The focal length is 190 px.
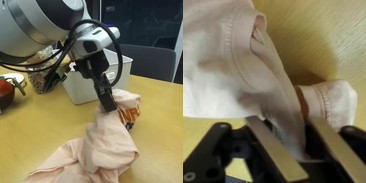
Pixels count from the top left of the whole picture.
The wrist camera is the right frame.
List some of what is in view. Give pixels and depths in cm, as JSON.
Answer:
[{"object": "cloth", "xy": [201, 63], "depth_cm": 13.1}]

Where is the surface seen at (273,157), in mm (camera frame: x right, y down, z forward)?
(-1, 31, 88)

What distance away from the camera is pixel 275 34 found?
213 millimetres

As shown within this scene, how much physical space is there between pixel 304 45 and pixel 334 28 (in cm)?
3.5

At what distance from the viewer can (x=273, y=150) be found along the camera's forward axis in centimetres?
9.3

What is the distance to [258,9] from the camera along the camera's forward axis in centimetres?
19.1

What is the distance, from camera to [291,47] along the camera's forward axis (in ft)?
0.740

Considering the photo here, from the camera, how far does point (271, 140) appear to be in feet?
0.337

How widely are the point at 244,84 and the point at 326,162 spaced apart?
70mm

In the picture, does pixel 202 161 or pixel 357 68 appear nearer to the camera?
pixel 202 161

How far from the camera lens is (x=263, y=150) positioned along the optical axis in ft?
0.304

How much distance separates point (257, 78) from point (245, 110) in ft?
0.084

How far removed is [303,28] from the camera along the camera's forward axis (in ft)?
0.690

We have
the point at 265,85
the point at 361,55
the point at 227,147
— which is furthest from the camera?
the point at 361,55

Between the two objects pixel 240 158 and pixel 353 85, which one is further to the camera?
pixel 353 85

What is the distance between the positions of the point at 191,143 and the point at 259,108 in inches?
11.55

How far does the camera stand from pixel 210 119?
315 mm

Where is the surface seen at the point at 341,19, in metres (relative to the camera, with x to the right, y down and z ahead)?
(0.069, -0.076, 0.206)
